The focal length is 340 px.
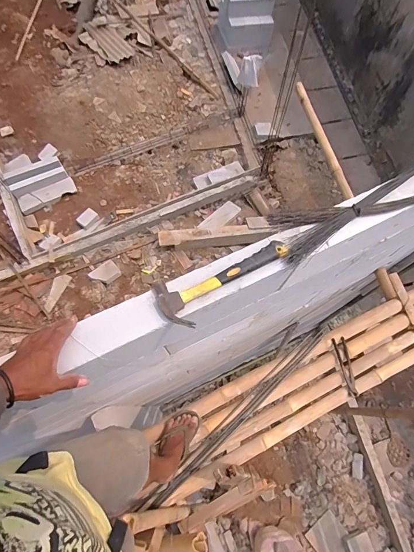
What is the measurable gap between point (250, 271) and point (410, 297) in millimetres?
1125

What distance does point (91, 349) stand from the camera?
582mm

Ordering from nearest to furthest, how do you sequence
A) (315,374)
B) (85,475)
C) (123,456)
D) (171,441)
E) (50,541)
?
(50,541), (85,475), (123,456), (171,441), (315,374)

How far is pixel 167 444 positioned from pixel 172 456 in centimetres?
4.1

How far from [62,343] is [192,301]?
0.229 metres

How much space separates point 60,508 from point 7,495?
0.239 feet

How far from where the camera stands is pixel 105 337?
59.3 centimetres

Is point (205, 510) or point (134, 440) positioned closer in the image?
point (134, 440)

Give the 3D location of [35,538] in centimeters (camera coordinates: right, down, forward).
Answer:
(-13.6, 20.8, 26.2)

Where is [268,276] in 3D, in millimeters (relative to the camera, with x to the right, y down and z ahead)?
(118, 2, 645)

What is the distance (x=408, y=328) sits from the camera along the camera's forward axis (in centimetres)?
141.7

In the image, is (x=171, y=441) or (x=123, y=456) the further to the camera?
(x=171, y=441)

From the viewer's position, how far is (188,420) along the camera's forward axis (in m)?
1.244

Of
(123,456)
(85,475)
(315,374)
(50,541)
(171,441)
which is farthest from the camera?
(315,374)

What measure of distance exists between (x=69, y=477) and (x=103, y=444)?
0.621 ft

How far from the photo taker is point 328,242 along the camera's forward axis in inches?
26.04

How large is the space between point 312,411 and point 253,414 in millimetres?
239

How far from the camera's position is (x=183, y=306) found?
1.992 ft

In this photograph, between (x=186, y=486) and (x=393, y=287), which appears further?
(x=393, y=287)

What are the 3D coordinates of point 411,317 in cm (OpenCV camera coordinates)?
(87.0, 18.1, 142.0)

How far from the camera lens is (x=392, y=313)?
1.427 meters

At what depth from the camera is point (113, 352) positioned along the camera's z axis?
591 millimetres

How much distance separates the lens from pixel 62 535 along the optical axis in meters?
0.291
